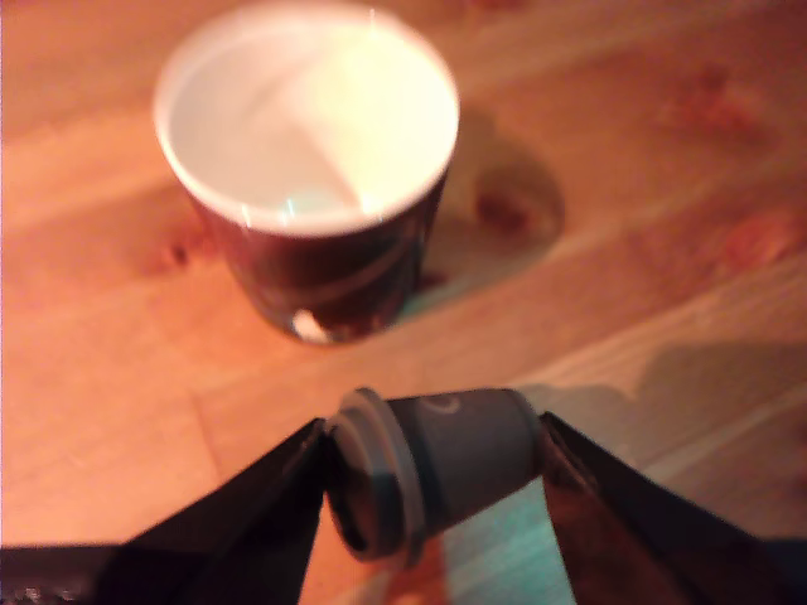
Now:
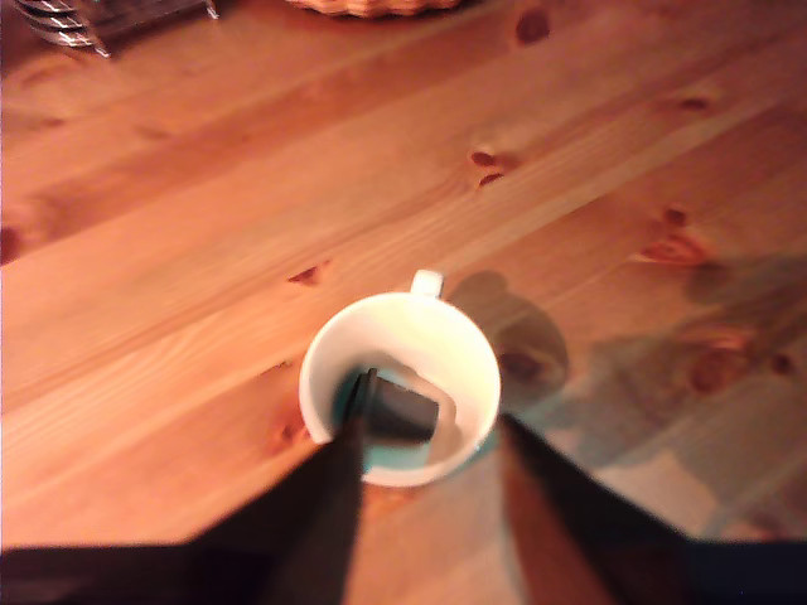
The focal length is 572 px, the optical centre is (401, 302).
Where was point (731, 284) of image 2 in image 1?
[780, 154]
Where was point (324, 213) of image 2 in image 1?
hidden
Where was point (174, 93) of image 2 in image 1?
out of view
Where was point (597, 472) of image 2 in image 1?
[588, 344]
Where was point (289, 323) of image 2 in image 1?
hidden
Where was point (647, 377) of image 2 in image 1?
[665, 243]
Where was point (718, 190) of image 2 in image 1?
[766, 57]
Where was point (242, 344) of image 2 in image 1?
[140, 147]
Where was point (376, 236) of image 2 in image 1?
hidden
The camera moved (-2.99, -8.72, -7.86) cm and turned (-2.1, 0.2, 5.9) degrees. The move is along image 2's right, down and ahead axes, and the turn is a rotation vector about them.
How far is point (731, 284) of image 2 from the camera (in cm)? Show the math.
Match in image 1: (780, 154)
Lens distortion: small
Without the rotation = (780, 154) rotated by (2.1, -0.2, -5.9) degrees = (763, 93)
Parallax in y = 93 - 284 = -191 px
Pixels from centre = 93 - 302 = -209 px
Depth = (focal length × move down - pixels from centre × move ahead) / parallax = (572 × (-8.72) - (-209) × (-7.86)) / (-191) = (-4987.84 - 1642.74) / (-191) = -6630.58 / (-191) = 34.7 cm
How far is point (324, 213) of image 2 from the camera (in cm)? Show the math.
Match in image 1: hidden, so can't triangulate
Depth ≈ 36.3 cm
